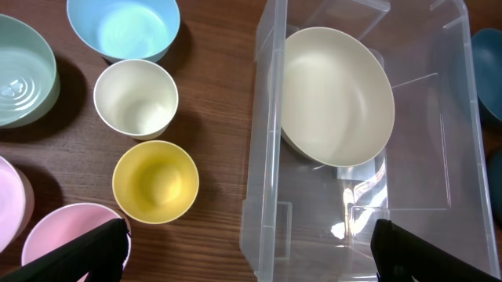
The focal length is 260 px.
> Which side edge of the image is the yellow cup close to, right or left?
left
> If the camera wanted to lean toward the yellow cup, which way would it lean, left or right?
left
